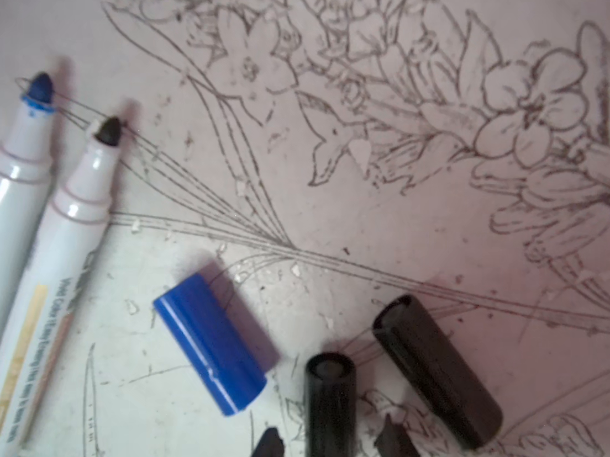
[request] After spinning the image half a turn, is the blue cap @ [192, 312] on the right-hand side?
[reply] yes
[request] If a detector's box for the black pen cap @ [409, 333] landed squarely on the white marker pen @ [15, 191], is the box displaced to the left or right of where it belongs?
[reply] left
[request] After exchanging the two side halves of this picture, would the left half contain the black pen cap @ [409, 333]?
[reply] yes
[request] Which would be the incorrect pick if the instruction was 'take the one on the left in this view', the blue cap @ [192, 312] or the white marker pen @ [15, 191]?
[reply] the blue cap
